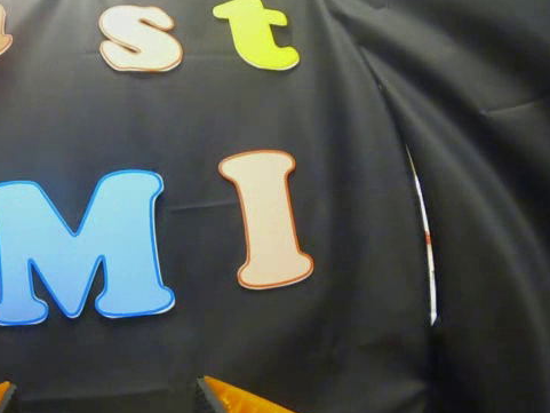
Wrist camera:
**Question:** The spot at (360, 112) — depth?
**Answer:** 89.4 cm

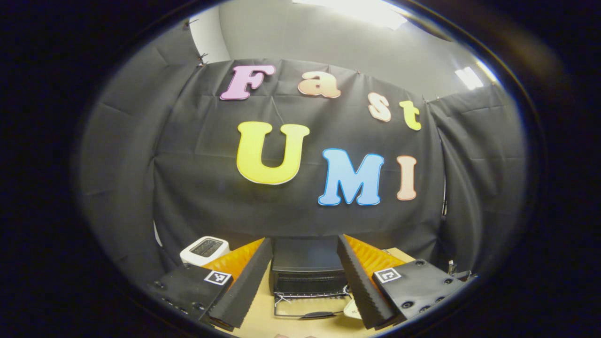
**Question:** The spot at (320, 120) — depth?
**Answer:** 73.8 cm

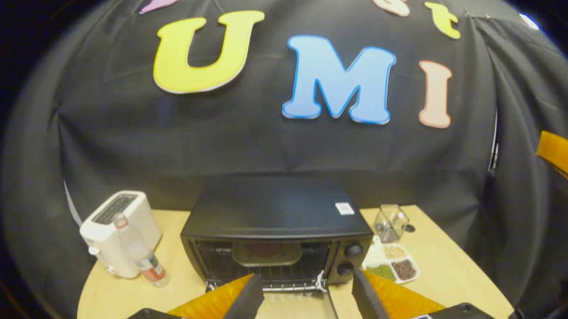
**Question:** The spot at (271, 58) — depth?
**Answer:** 52.0 cm

